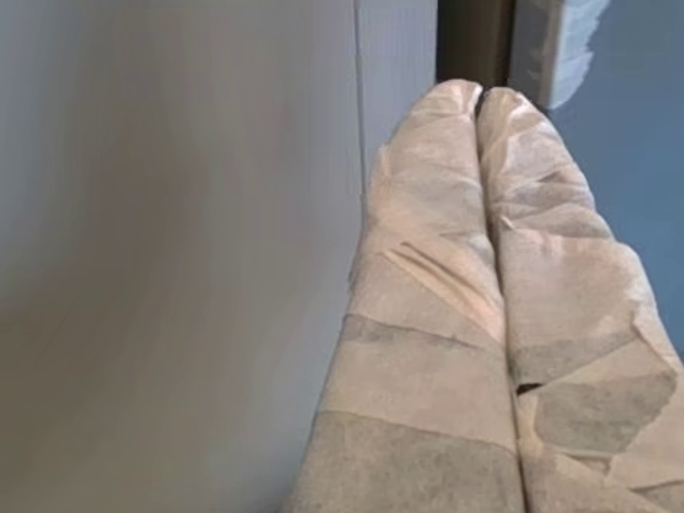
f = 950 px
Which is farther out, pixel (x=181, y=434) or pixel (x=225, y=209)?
The more distant is pixel (x=181, y=434).
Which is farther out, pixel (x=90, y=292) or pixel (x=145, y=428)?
The more distant is pixel (x=145, y=428).
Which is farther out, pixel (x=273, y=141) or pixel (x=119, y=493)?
The more distant is pixel (x=119, y=493).
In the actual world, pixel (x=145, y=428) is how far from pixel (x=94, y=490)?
The distance is about 2.6 inches.
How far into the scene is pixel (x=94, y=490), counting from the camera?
Somewhere near 30.5 inches.
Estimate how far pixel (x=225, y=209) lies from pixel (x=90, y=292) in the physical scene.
~4.0 inches
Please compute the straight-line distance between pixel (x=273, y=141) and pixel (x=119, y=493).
Close to 13.4 inches.
